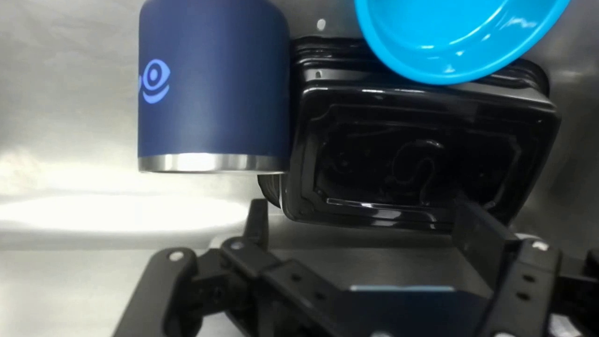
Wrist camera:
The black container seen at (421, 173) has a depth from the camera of 24 centimetres.
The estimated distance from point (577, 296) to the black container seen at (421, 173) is 13 centimetres.
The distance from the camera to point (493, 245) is 13 centimetres.
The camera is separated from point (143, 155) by 18 centimetres.
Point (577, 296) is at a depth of 11 centimetres.
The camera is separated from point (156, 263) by 10 centimetres.
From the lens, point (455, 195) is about 25 centimetres away.
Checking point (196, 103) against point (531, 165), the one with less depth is point (196, 103).
